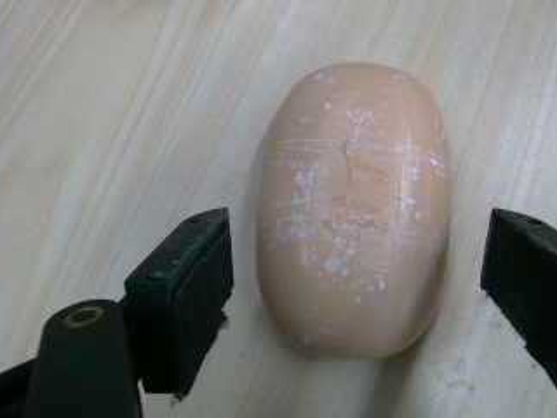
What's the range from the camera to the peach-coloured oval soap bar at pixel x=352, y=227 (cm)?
Its depth is about 10.4 cm.
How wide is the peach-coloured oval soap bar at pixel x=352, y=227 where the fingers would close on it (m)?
0.056 m, roughly.
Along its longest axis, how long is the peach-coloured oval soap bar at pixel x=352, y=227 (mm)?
Roughly 89 mm at its longest.
